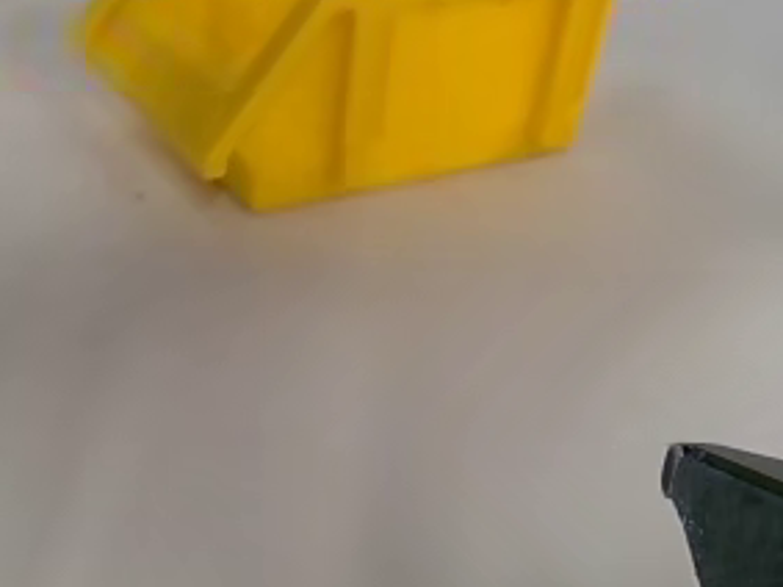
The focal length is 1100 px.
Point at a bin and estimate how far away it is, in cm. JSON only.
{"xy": [363, 34], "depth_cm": 34.7}
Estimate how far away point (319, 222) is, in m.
0.373
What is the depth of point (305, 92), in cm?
35.2
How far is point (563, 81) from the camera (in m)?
0.403
